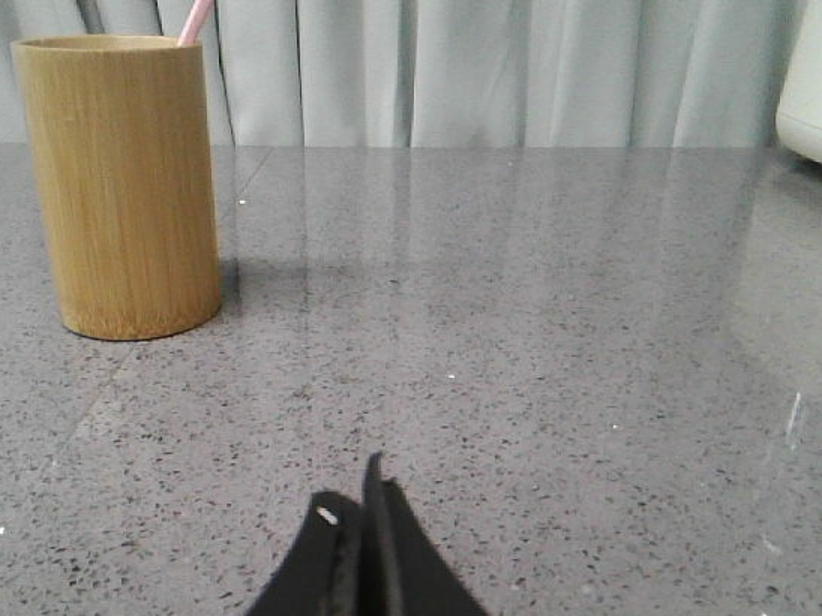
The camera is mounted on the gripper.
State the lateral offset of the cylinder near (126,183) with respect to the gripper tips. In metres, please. Left by 0.099 m
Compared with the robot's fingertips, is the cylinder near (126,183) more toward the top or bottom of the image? Top
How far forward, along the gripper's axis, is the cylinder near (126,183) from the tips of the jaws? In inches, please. Roughly 8.9 in
